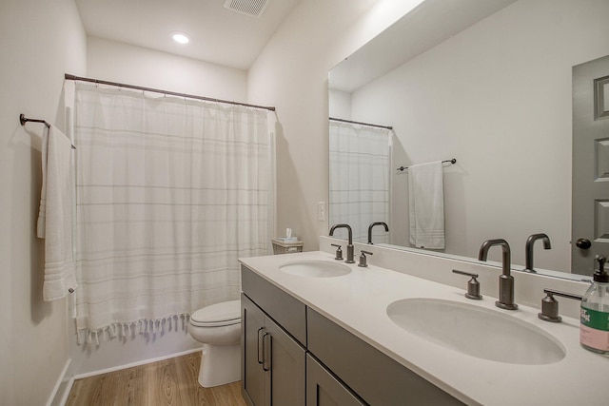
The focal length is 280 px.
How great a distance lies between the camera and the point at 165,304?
7.13 feet

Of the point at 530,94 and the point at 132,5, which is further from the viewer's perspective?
the point at 132,5

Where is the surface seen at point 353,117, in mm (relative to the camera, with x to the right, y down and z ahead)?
(285, -498, 1655)

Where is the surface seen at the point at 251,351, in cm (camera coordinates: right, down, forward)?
(-28, 79, 151)

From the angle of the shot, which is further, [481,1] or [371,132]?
[371,132]

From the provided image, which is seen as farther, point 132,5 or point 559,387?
point 132,5

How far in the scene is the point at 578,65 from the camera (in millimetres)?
795

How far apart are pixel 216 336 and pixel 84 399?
90 cm

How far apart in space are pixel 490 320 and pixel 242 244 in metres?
1.89

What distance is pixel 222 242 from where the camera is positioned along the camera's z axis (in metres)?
2.32

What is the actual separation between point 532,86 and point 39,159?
86.0 inches

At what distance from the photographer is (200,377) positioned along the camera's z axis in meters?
1.95

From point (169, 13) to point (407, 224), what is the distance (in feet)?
7.64

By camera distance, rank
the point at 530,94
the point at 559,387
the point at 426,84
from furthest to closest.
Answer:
the point at 426,84 > the point at 530,94 > the point at 559,387

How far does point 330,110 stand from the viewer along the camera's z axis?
5.87 feet

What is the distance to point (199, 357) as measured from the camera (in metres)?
2.30

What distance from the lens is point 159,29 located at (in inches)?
93.0

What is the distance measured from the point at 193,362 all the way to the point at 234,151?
67.2 inches

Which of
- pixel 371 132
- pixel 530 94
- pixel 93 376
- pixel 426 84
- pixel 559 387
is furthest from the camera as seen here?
pixel 93 376

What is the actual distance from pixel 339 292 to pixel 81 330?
1999 mm

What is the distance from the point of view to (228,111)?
7.74ft

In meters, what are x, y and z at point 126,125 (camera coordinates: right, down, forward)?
(-1.28, -0.56, 2.05)

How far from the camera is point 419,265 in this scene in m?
1.22
